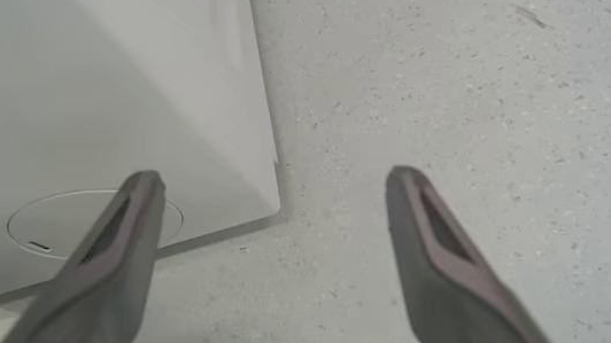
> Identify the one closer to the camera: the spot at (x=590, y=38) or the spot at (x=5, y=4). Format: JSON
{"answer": "spot at (x=5, y=4)"}
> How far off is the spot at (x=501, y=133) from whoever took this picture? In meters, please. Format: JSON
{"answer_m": 0.404}
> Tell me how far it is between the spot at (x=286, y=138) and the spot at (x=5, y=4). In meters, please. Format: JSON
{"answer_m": 0.275}
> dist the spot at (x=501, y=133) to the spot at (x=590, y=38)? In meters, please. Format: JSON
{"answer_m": 0.099}
